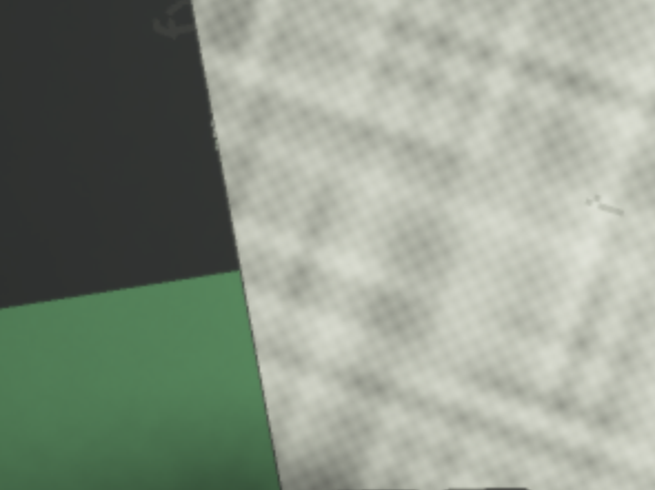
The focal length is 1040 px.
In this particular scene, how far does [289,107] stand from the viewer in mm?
113

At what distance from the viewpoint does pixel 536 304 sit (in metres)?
0.11

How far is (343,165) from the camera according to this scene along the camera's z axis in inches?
4.45

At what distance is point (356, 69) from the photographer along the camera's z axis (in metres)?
0.11

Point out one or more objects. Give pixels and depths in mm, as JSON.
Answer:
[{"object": "card", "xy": [16, 295], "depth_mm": 122}]

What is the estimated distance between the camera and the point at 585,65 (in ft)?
0.35

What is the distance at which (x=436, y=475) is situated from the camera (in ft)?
0.38

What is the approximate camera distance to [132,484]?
12.3cm

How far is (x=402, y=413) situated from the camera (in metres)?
0.12
